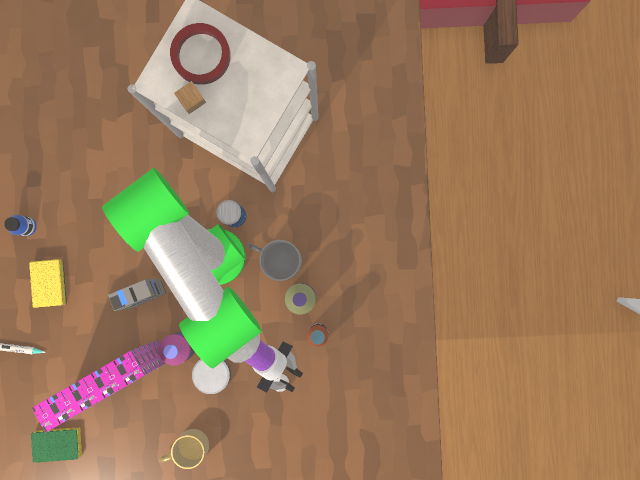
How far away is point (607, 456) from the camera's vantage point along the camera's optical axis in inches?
106.72

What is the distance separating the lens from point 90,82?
204.5 cm

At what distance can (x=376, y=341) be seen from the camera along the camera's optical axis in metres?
2.02

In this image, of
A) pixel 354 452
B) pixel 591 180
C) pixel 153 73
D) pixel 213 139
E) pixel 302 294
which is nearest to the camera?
pixel 153 73

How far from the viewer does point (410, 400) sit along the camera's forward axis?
201.2 centimetres

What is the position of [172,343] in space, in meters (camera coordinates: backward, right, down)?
(-1.899, -0.316, 0.222)

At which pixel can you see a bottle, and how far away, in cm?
(317, 334), 187.8 cm

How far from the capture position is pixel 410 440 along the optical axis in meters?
2.01

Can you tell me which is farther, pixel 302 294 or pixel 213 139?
pixel 302 294

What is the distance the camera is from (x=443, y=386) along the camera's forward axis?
2.72 meters

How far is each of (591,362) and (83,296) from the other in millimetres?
1561

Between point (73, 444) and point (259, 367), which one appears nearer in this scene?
point (259, 367)

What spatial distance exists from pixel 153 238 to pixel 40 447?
79.0 cm

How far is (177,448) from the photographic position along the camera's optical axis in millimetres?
1995

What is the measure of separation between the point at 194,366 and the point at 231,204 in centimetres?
38.2

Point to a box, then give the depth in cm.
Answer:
(137, 294), 184.7 cm

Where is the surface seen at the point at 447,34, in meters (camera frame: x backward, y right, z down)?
(-2.763, 0.398, -0.641)

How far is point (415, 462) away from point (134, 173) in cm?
92.0

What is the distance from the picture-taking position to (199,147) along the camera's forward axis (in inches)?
80.22
